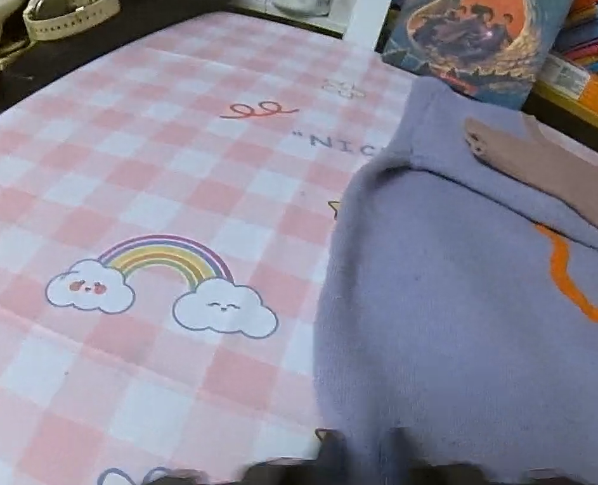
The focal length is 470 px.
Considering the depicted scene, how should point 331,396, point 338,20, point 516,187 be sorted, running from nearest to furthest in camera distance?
point 331,396, point 516,187, point 338,20

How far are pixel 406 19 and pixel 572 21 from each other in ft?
0.755

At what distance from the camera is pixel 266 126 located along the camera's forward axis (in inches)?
12.93

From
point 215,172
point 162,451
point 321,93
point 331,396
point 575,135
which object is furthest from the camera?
point 575,135

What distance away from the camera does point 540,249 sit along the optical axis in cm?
26.8

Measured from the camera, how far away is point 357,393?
0.164 m

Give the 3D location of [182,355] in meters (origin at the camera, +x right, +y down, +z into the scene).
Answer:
(-0.046, 0.043, 0.179)

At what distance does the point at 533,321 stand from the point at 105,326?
20.3 centimetres

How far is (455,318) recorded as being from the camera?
20.8 cm

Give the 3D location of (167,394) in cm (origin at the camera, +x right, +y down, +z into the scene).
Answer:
(-5.0, 5.4, 16.5)

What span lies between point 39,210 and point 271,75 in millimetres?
245

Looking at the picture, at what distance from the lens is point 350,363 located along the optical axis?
0.177 m

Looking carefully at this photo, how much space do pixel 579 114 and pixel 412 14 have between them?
0.238 metres

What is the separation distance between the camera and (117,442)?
0.146 meters

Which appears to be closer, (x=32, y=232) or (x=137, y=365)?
(x=137, y=365)

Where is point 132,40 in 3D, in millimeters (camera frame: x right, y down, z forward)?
(-169, -205, 423)

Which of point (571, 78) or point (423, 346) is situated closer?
point (423, 346)

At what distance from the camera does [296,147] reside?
0.315 meters

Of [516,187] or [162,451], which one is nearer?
[162,451]

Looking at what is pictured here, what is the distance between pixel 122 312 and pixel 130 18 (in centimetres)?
34.1

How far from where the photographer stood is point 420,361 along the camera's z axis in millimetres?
188

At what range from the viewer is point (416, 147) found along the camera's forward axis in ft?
1.043

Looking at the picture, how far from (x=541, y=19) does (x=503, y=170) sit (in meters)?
0.227
